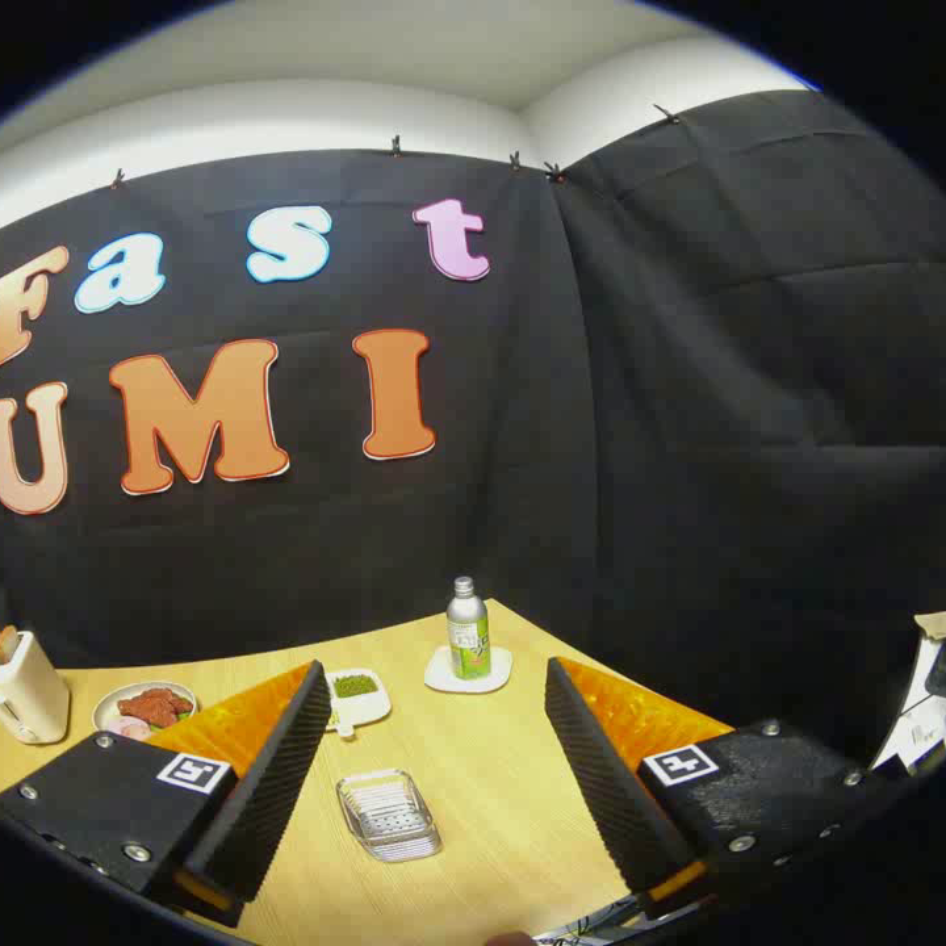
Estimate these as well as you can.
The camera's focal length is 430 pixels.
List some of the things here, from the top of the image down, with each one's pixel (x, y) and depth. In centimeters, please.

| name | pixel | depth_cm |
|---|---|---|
| pink letter | [447, 224] | 89.8 |
| blue letter | [291, 242] | 77.1 |
| blue letter | [125, 271] | 64.2 |
| orange letter | [233, 401] | 78.1 |
| orange letter | [398, 430] | 91.1 |
| green bottle | [467, 615] | 58.2 |
| white dish | [439, 672] | 63.5 |
| white dish | [359, 710] | 54.3 |
| plate of meat | [137, 711] | 48.1 |

